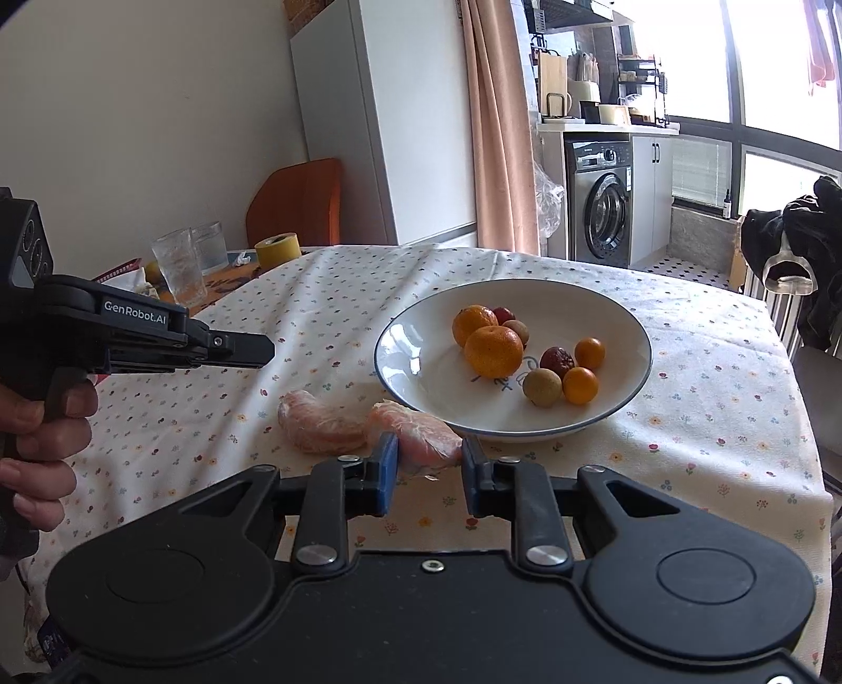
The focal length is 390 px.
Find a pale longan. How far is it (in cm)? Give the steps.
Pixel: (542, 389)
Edges: (528, 373), (557, 401)
Size in pixels = √((557 - 528)² + (401 - 373)²) = 40 px
True size ≈ 2.8 cm
Distance = focal length × true size / size in pixels = 390 × 2.8 / 40 = 27.3 cm
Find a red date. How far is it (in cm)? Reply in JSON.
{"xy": [557, 360], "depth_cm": 27.7}
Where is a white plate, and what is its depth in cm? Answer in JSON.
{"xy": [416, 369], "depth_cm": 31.3}
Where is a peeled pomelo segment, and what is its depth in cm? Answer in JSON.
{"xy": [421, 432], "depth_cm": 13.4}
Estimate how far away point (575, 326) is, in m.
0.328
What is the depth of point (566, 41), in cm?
200.0
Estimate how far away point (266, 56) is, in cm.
110.0
